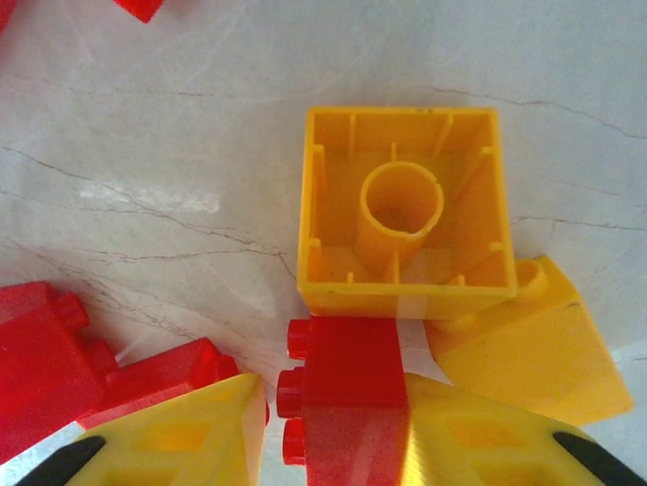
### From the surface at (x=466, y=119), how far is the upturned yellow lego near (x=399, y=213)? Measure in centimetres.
The distance is about 2.0 centimeters.

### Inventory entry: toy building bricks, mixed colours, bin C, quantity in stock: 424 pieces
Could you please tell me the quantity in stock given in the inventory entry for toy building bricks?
The inventory entry gives a quantity in stock of 424 pieces.

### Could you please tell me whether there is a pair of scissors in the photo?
No, there is no pair of scissors in the photo.

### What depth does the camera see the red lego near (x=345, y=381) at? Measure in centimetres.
Somewhere near 7.2 centimeters.

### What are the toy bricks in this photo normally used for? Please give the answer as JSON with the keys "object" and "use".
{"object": "toy bricks", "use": "fitting together to build things in play"}

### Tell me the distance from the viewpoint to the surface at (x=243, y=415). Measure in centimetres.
Its depth is about 7.2 centimeters.

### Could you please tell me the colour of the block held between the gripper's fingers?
The block between the gripper's fingers is red.

